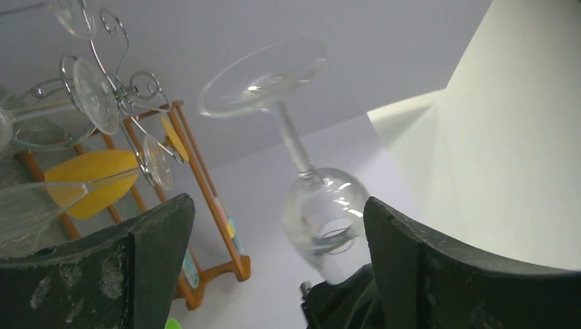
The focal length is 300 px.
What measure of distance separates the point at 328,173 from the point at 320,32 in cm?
66.0

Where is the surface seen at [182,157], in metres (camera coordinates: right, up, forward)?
(-0.158, 0.013, 0.436)

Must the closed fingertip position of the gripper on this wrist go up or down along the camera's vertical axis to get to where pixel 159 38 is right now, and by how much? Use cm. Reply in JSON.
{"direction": "up", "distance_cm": 29.3}

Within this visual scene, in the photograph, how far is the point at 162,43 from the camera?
0.65m

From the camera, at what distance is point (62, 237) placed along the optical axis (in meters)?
0.61

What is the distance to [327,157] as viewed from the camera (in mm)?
1056

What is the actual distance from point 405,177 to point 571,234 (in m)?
0.54

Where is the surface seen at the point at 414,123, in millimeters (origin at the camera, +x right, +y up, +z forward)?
(482, 164, 1136)

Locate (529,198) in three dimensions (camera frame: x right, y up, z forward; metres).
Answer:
(0.822, -0.109, 0.999)

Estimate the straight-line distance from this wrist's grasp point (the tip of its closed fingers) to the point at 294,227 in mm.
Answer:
65

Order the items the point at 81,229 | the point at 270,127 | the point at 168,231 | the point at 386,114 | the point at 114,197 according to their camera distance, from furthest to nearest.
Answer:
1. the point at 386,114
2. the point at 270,127
3. the point at 81,229
4. the point at 114,197
5. the point at 168,231

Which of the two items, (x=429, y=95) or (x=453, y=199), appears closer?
(x=453, y=199)

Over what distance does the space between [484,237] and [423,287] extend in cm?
107.6

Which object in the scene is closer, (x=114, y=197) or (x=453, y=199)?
(x=114, y=197)

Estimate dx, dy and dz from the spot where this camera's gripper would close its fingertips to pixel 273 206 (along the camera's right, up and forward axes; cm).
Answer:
(-5.0, -11.8, 84.7)

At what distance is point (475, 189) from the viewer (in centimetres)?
102.0

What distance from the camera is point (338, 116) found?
3.564ft

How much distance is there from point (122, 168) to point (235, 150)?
0.65 meters

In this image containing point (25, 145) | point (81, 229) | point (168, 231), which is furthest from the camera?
point (81, 229)

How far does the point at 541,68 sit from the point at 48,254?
5.344 ft

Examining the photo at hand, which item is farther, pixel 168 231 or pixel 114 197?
pixel 114 197

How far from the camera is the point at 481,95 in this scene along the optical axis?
116.8 cm

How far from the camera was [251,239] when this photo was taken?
95.4 centimetres

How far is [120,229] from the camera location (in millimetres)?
97

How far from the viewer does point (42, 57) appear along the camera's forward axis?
0.58 m

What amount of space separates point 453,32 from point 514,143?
484 millimetres

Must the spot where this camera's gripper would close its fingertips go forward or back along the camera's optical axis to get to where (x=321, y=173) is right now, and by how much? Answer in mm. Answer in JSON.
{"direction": "forward", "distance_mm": 53}
